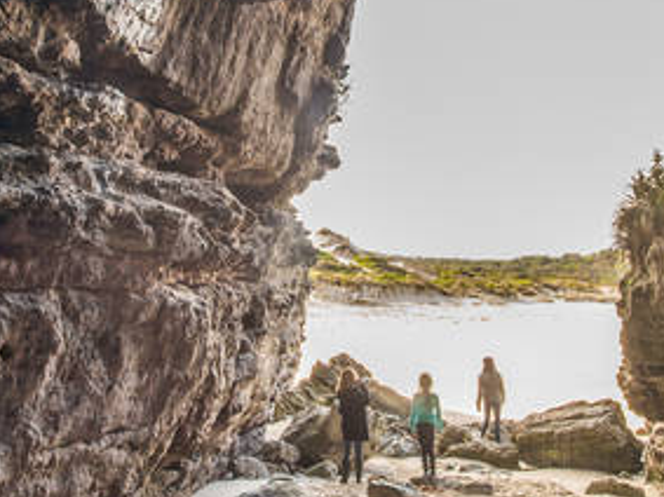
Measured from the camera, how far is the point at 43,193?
564cm

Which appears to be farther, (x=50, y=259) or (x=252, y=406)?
(x=252, y=406)

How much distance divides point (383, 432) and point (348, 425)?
6.47 m

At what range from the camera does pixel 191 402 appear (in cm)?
779

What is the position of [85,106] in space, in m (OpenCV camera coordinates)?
(-2.56, -1.50, 6.99)

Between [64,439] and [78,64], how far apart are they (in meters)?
3.81

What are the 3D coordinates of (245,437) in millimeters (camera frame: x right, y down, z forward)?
(-1456, 3129, 11698)

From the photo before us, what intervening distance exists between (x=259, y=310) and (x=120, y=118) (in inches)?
141

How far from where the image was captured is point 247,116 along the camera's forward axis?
33.4 ft

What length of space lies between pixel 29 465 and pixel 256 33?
7022mm

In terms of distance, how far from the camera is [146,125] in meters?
8.34

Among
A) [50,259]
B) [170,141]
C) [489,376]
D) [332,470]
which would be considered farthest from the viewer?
[489,376]

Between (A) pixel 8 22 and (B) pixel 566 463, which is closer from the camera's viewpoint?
(A) pixel 8 22

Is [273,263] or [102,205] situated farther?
[273,263]

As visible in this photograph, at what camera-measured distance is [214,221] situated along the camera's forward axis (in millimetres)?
8369

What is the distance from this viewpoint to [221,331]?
8.47 meters

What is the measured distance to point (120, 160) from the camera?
7.39 meters

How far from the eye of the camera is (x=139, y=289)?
672 cm

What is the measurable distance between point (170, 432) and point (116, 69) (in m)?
4.14

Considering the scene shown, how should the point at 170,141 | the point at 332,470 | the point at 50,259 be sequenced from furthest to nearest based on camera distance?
the point at 332,470 > the point at 170,141 > the point at 50,259

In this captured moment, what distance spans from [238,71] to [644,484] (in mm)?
9637

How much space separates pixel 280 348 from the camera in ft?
44.8

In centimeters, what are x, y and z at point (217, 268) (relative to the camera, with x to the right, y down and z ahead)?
(-138, 21, 817)
